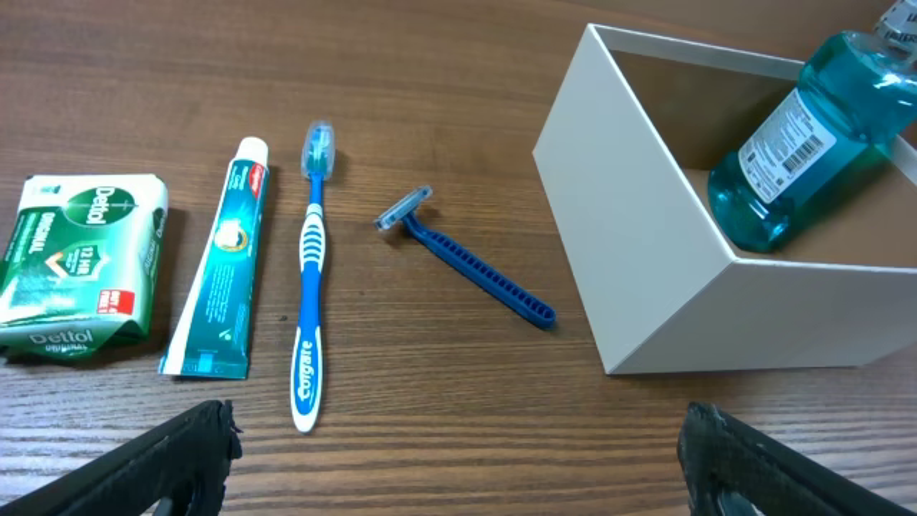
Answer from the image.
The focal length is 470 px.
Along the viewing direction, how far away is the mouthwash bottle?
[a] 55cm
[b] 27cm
b
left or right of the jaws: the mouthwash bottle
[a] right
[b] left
a
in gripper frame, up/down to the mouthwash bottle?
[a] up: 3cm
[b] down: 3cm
a
